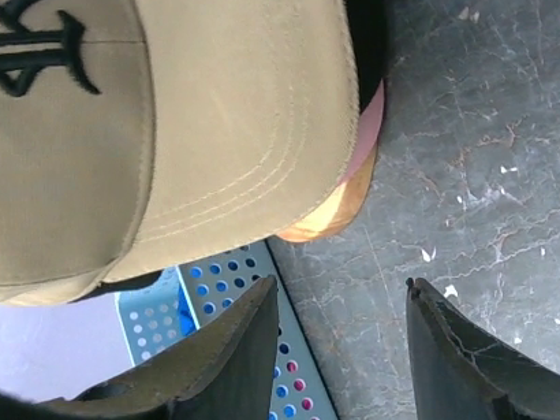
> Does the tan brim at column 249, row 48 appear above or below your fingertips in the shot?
above
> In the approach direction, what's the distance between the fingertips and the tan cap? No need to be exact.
75 millimetres
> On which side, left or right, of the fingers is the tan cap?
left
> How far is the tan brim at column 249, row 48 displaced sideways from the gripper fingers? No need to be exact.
left by 32 millimetres
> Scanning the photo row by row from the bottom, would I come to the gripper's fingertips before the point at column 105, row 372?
no
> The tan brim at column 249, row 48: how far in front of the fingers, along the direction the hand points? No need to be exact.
83 millimetres
